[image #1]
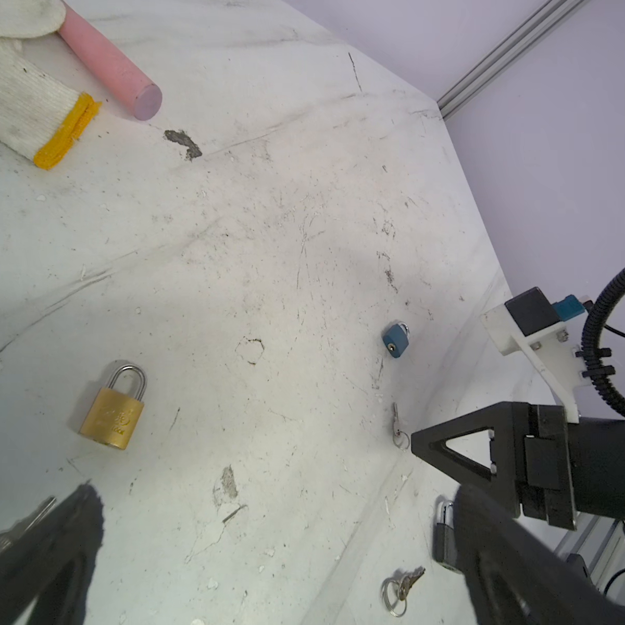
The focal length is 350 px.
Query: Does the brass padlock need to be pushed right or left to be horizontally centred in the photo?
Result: Right
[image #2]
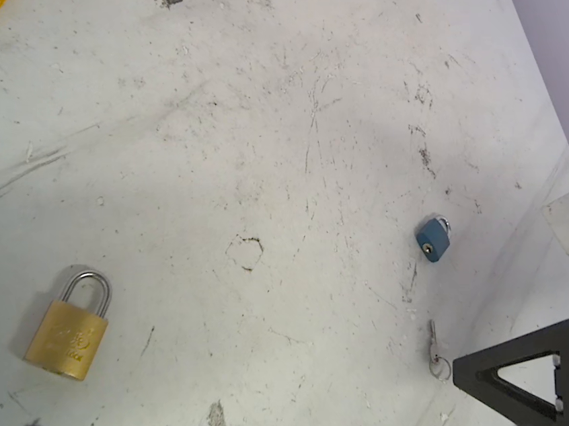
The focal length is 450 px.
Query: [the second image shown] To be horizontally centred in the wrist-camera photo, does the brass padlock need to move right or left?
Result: Right
